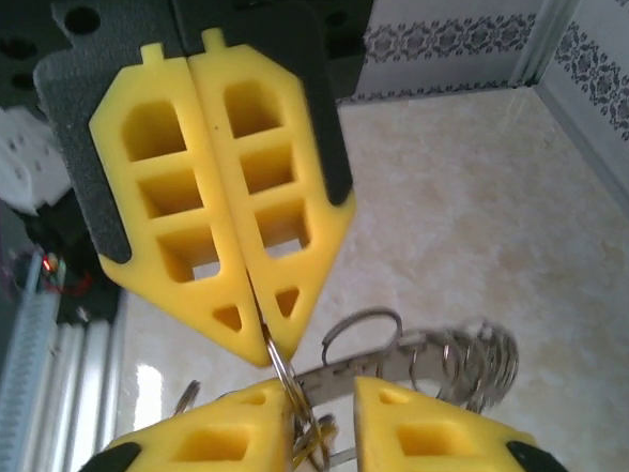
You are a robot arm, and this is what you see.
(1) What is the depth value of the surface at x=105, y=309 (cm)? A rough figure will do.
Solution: 52 cm.
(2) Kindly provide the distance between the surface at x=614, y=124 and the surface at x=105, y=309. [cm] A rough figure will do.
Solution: 79 cm.
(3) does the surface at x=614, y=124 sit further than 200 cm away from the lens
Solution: Nope.
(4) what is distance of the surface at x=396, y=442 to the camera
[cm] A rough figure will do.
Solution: 6 cm.
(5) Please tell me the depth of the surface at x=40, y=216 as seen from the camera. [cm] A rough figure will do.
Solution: 43 cm.
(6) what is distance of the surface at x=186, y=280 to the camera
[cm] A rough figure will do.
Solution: 9 cm.
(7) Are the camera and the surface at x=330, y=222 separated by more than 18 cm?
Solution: Nope.
